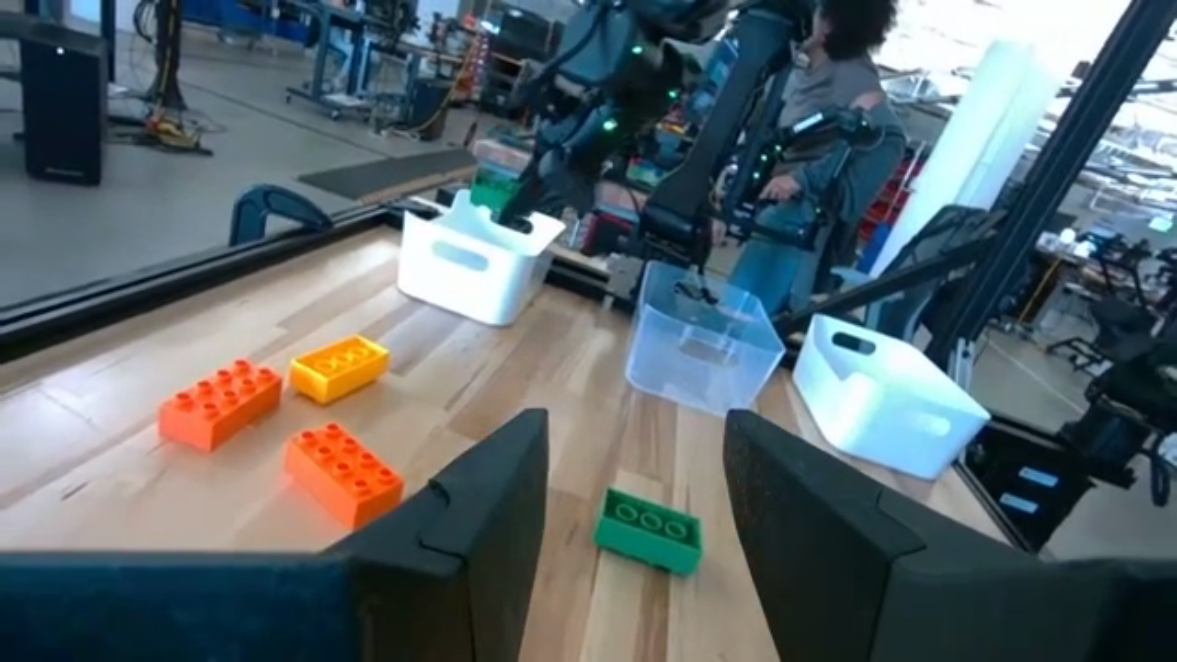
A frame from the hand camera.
Query: Reading the photo row by row from the bottom, which of the yellow-orange block at (341, 366) or the red-orange block at (337, 469) would you reach first?
Result: the red-orange block
Query: Reading the image line by line, starting at the top like a page of text, which of the red-orange block at (337, 469) or the yellow-orange block at (341, 366) comes earlier?
Result: the yellow-orange block
